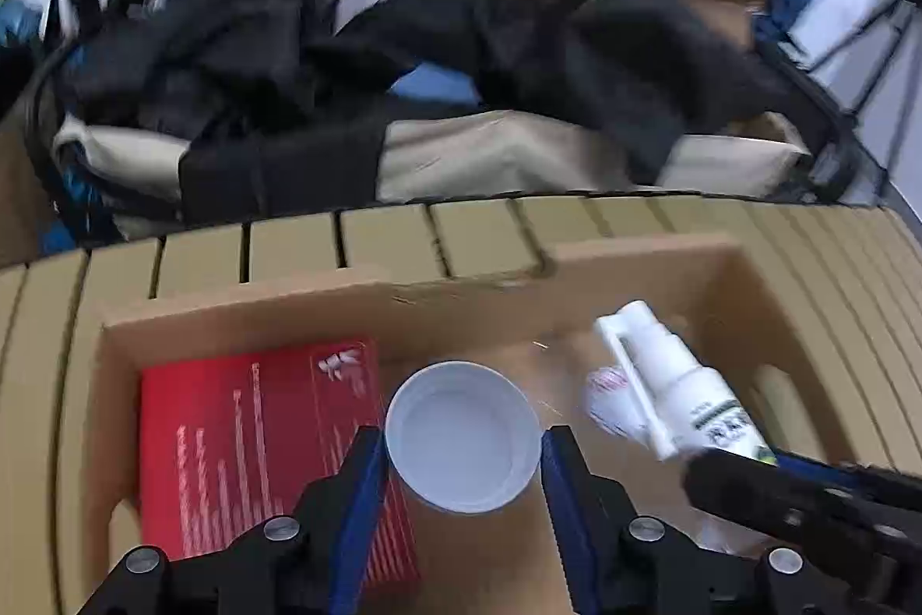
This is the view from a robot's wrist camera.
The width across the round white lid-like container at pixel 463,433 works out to 40 millimeters.
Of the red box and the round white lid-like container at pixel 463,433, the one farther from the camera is the red box.
